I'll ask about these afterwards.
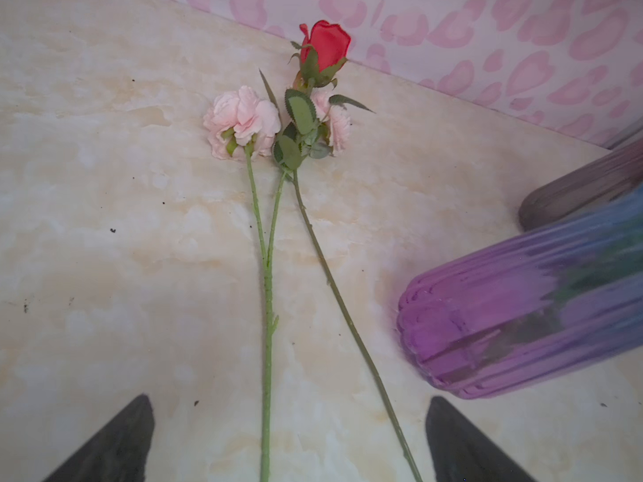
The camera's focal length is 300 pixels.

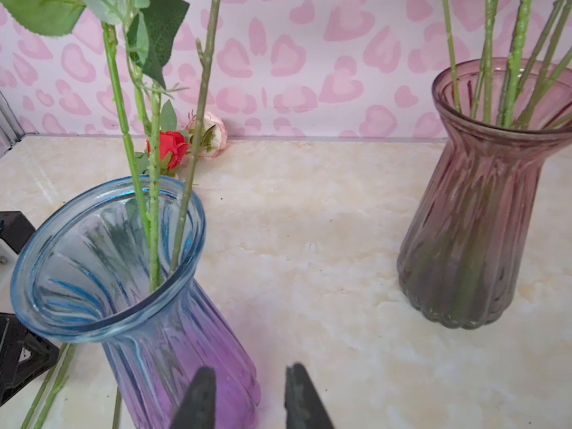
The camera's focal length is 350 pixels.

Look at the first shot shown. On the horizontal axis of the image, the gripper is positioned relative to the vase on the left.
